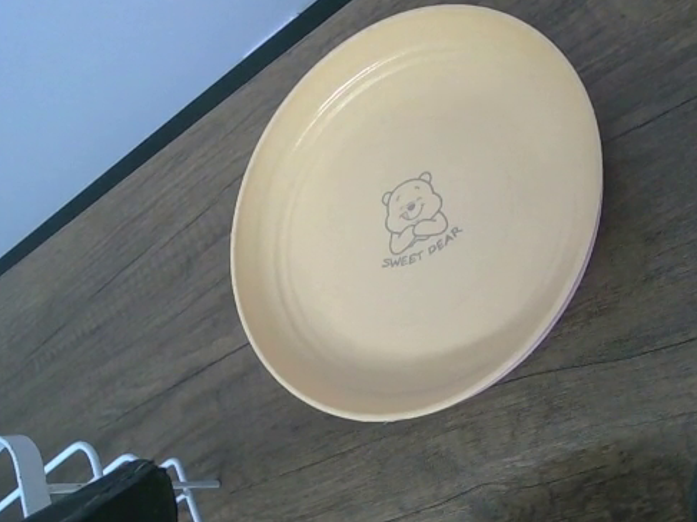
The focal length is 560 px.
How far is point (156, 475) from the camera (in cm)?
8.9
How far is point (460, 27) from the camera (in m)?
0.27
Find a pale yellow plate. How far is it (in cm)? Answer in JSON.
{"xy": [417, 215], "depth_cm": 27.9}
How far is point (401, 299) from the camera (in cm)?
27.4
